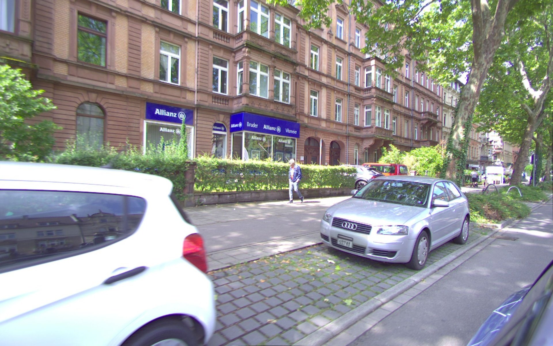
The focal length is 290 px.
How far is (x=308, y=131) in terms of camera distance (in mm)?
23089

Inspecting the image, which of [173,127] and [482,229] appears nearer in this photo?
[482,229]

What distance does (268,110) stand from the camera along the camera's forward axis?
60.0 feet

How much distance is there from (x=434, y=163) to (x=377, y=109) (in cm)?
719

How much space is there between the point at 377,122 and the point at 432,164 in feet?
20.6

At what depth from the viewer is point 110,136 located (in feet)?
44.1

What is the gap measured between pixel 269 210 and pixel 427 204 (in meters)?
5.26

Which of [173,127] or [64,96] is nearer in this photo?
[64,96]

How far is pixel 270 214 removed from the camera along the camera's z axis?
8559 millimetres

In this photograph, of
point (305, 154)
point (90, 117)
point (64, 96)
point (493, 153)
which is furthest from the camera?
point (493, 153)

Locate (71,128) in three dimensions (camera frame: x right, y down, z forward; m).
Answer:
(-8.73, -1.70, 12.40)

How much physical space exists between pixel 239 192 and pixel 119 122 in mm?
7273

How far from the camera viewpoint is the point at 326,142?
81.4 ft

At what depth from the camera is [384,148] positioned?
2845cm

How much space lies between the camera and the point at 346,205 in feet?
16.6

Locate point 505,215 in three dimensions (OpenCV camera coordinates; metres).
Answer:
(7.77, 1.46, 9.55)

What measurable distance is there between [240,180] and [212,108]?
23.3 feet

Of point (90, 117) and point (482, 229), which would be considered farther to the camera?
point (90, 117)

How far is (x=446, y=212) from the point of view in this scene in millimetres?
5222

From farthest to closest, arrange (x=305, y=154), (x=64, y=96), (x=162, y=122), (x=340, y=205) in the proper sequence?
(x=305, y=154)
(x=162, y=122)
(x=64, y=96)
(x=340, y=205)

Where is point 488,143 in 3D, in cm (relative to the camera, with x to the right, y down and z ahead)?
(4795, -568, 6368)

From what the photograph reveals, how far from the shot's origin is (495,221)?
8586 millimetres

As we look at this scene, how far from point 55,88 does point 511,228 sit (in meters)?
17.1
